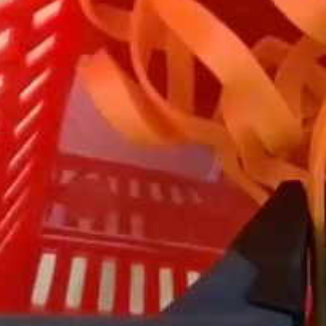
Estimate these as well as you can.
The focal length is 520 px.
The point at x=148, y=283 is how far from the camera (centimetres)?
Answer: Roughly 13.3 cm from the viewpoint.
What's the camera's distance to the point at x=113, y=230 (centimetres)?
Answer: Its depth is about 13.5 cm.
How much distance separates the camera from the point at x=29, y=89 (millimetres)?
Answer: Somewhere near 97 mm.
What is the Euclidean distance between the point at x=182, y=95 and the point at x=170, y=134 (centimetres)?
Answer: Somewhere around 0.8 cm.
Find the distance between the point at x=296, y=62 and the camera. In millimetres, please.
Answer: Somewhere near 100 mm.
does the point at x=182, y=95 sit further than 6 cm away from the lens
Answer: Yes
